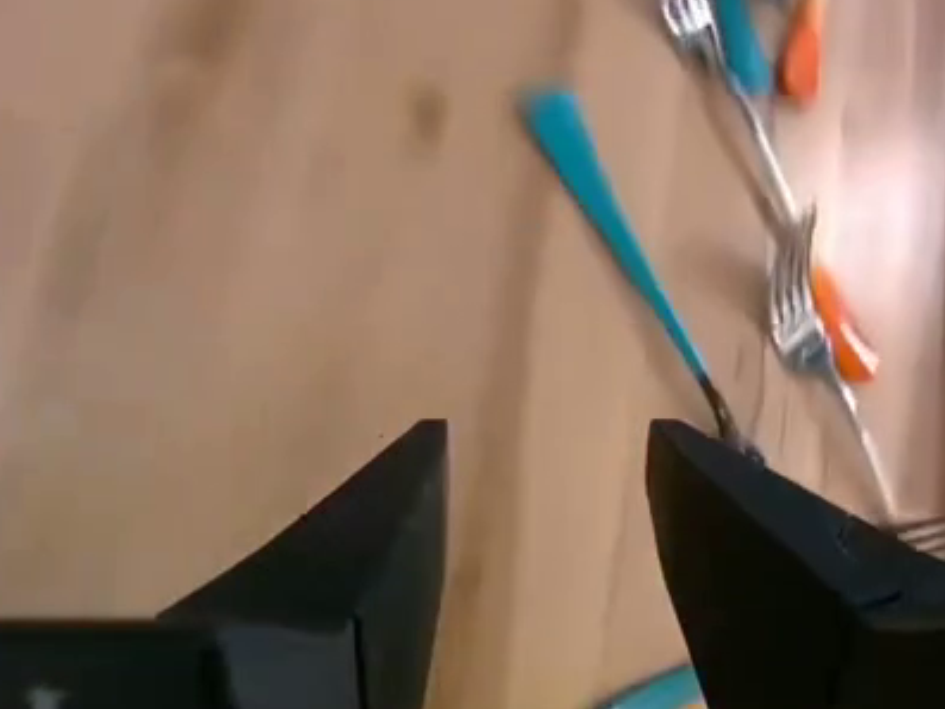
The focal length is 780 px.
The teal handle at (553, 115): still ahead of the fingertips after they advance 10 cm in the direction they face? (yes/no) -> Yes.
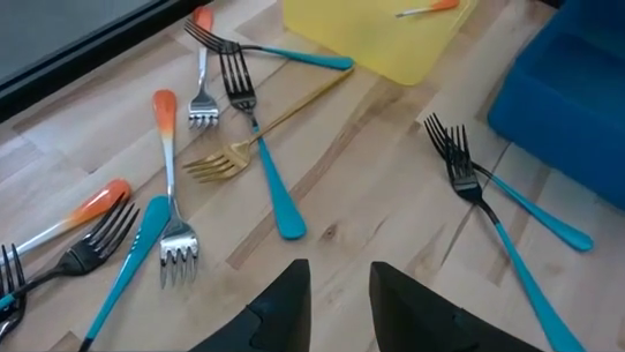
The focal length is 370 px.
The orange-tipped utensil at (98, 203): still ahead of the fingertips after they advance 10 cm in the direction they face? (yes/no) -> Yes.
